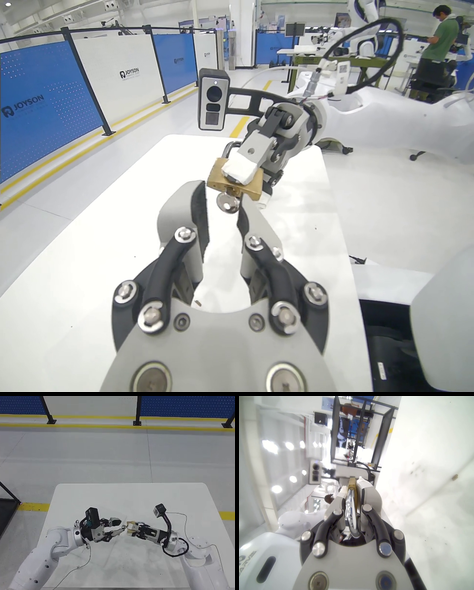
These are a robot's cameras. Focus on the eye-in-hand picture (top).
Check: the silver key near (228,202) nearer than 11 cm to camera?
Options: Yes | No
No
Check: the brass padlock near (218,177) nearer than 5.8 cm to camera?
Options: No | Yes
No
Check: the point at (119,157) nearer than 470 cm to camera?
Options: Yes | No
Yes
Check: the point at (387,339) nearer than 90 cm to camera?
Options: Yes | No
Yes
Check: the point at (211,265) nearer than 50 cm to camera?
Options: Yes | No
Yes
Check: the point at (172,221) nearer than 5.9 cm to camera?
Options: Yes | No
No
